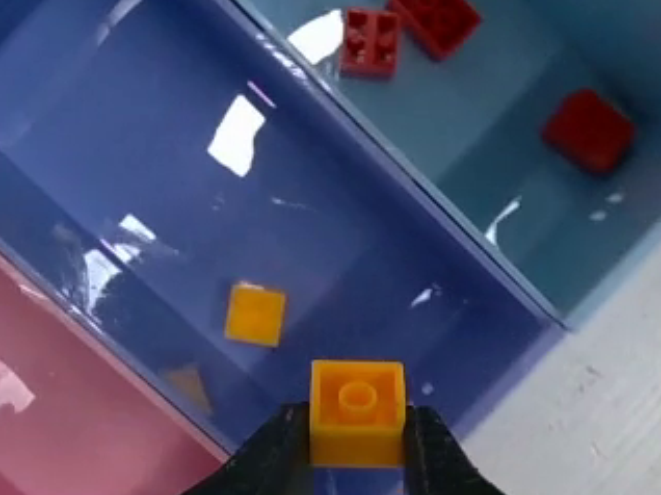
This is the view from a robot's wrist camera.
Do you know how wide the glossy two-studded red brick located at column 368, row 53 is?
15 millimeters
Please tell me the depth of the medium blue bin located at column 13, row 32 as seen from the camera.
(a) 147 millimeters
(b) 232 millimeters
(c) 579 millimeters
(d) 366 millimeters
b
